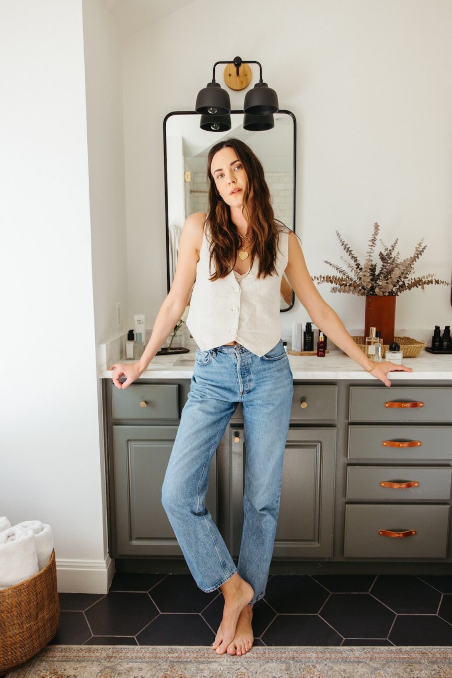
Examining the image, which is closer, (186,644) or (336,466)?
(186,644)

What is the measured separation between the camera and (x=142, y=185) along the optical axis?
103 inches

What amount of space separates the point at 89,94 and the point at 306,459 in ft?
5.75

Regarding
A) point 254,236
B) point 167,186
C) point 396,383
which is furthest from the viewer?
point 167,186

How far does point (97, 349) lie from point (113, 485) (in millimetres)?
610

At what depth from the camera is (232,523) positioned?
85.7 inches

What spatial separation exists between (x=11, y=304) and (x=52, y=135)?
0.69 metres

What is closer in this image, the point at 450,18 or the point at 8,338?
the point at 8,338

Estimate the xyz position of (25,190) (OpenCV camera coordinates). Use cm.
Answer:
(-79, -59, 195)

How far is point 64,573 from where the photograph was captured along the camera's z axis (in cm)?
213

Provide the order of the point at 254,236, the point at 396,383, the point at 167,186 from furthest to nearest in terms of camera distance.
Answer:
the point at 167,186 > the point at 396,383 > the point at 254,236

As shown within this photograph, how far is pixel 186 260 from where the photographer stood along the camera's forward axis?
1.83m

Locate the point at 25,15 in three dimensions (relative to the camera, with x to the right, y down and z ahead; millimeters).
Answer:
(-760, -1223, 1861)

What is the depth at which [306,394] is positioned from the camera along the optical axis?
210cm

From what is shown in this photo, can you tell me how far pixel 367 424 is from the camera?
213 centimetres

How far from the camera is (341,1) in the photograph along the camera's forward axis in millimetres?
2457

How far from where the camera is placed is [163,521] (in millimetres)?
2170

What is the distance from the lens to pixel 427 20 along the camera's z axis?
8.07 feet

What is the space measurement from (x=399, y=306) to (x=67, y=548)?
6.67 feet

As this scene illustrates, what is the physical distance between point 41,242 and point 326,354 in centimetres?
144

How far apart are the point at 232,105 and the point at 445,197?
1210 millimetres

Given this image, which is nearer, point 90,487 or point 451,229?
point 90,487

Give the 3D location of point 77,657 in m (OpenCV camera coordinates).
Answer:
(-0.53, 1.13, 1.74)
